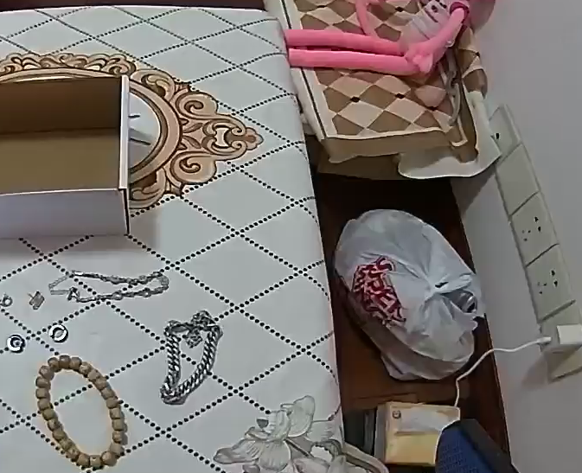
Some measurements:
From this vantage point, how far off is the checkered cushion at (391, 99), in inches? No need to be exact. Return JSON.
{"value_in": 35}
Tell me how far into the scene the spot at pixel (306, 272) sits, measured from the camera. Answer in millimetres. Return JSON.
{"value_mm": 449}
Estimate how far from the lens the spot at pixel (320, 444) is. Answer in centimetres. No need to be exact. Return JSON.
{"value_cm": 38}
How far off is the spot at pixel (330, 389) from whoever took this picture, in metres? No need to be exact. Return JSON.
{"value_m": 0.41}
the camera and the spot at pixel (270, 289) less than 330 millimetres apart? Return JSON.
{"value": false}
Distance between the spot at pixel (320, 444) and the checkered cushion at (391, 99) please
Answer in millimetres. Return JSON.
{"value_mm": 659}
